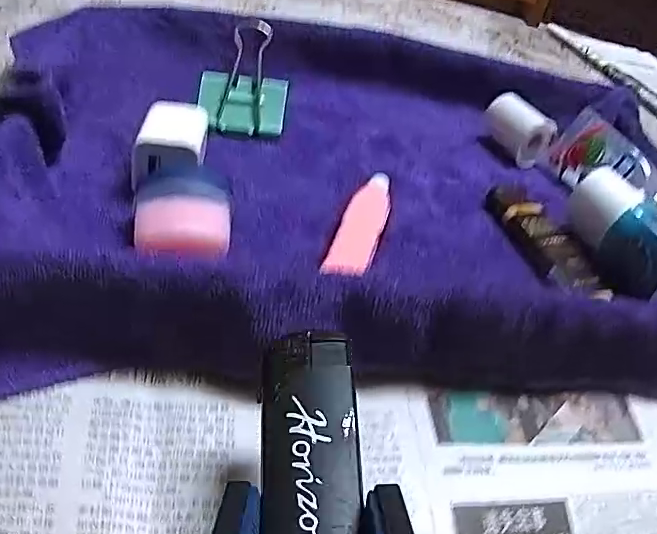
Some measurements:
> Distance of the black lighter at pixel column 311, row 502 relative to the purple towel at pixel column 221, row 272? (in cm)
Straight-line distance, the purple towel at pixel column 221, row 272 to the black lighter at pixel column 311, row 502: 7.4 cm.
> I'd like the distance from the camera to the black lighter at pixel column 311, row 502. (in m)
The z-distance from the camera to the black lighter at pixel column 311, row 502 is 0.115 m.
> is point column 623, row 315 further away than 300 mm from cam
no
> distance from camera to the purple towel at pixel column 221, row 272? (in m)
Relative to the camera, the purple towel at pixel column 221, row 272 sits at a depth of 0.167 m.
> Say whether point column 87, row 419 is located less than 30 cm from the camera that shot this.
yes
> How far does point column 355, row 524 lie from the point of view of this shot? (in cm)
Measured from the camera, point column 355, row 524 is 11.3 cm away.
